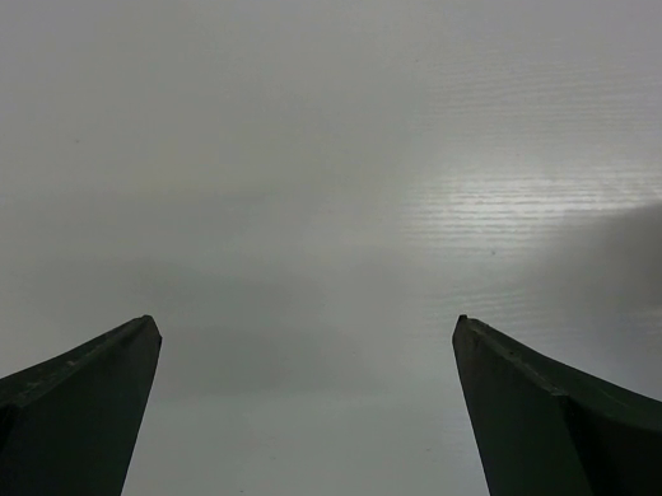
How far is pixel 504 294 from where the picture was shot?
30.8cm

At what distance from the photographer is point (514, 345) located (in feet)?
0.377

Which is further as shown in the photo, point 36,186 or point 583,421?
point 36,186

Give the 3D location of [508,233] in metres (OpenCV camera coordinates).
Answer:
(0.108, -0.009, 0.306)

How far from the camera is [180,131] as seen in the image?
1.038ft

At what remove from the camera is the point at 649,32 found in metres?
0.295

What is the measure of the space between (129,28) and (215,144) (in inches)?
3.60

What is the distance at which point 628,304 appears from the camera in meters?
0.303

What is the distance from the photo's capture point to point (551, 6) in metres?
0.298

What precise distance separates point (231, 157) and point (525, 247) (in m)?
0.190

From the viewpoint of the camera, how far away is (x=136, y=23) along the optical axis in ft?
1.034

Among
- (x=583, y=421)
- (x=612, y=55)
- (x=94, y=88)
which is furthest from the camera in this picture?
(x=94, y=88)

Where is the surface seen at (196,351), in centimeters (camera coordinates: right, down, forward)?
(-8.8, 6.8, 32.3)

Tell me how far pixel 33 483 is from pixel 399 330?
0.813 ft

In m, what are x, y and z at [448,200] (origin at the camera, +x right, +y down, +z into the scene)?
(0.072, -0.029, 0.307)

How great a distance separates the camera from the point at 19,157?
1.065ft

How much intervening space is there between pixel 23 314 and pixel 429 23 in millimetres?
322

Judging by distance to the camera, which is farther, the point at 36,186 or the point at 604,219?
the point at 36,186

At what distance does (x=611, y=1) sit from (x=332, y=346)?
0.264 metres

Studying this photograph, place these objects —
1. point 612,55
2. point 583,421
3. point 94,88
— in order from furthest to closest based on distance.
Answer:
point 94,88 > point 612,55 > point 583,421

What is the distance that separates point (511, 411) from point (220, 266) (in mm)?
243

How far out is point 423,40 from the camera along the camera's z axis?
304 millimetres

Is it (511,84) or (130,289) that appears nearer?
(511,84)
